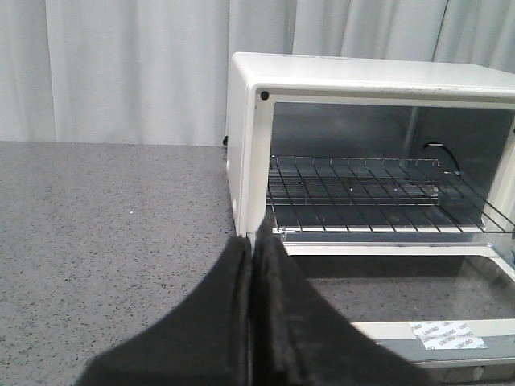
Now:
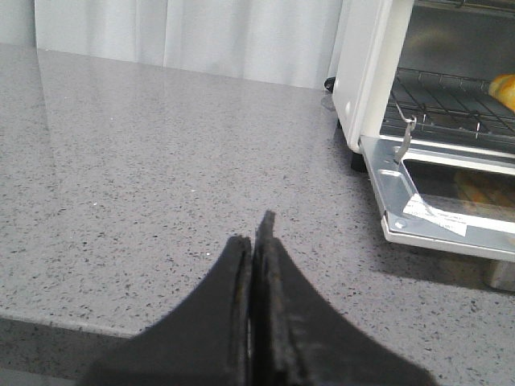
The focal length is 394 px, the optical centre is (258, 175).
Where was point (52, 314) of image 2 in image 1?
out of view
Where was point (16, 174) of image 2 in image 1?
out of view
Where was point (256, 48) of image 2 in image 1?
[151, 114]
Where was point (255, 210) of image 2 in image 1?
hidden
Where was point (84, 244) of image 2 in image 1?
out of view
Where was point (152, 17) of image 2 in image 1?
[36, 94]
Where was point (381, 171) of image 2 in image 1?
hidden
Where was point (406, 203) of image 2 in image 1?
hidden
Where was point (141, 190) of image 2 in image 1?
[35, 339]
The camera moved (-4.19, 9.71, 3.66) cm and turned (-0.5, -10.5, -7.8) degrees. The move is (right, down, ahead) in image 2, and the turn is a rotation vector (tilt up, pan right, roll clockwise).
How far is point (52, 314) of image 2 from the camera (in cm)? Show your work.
Match in image 1: out of view, so can't triangulate
Depth by eye: about 19.6 cm
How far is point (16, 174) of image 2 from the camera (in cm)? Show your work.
Match in image 1: out of view, so can't triangulate
Depth by eye: about 31.9 cm
